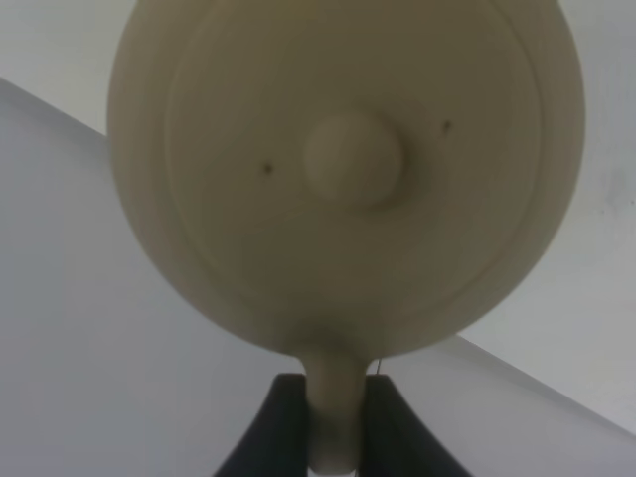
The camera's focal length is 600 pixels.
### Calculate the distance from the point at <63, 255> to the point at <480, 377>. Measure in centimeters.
29.4 cm.

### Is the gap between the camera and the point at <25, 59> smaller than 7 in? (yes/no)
No.

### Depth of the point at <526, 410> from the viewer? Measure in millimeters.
442 mm.

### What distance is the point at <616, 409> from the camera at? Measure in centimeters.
41.9 cm.

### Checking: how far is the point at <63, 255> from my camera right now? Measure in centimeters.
35.2 cm.

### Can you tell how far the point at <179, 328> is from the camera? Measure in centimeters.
39.2 cm.

